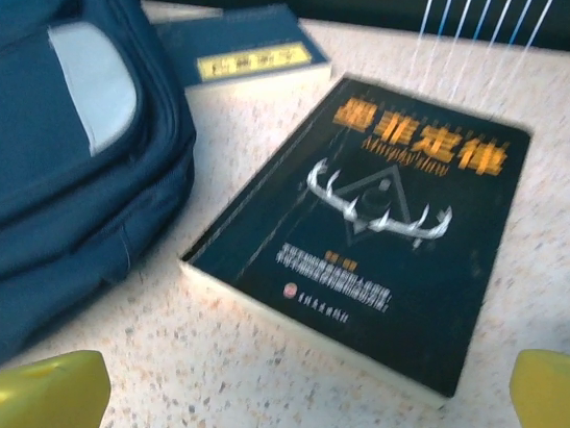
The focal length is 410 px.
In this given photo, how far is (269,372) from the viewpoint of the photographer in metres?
0.19

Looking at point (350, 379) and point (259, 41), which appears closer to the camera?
point (350, 379)

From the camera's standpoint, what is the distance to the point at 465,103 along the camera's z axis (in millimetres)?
332

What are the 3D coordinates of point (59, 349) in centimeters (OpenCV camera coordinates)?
(-10.7, 6.5, 19.7)

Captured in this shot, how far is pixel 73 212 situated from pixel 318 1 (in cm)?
35.0

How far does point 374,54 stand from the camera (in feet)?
1.25

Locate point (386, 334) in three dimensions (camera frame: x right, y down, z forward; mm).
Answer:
(47, 56, 187)

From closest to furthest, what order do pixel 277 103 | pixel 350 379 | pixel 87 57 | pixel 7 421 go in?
1. pixel 7 421
2. pixel 350 379
3. pixel 87 57
4. pixel 277 103

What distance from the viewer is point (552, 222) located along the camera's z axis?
250mm

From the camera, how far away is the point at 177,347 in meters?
0.20

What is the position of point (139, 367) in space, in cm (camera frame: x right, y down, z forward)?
(-6.8, 7.2, 19.2)

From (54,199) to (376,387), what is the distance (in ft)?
0.58

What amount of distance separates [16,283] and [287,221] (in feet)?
0.42

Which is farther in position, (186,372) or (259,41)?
(259,41)

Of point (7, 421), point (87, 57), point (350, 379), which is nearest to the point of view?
point (7, 421)

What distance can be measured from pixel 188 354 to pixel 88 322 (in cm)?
5.4

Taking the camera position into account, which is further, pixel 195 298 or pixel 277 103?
pixel 277 103

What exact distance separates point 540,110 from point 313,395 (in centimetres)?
29.8

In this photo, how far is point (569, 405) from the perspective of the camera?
0.07 m

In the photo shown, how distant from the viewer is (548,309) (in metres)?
0.21

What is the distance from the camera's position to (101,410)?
0.09m

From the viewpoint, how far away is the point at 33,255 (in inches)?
7.06

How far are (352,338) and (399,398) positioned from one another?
0.04 meters
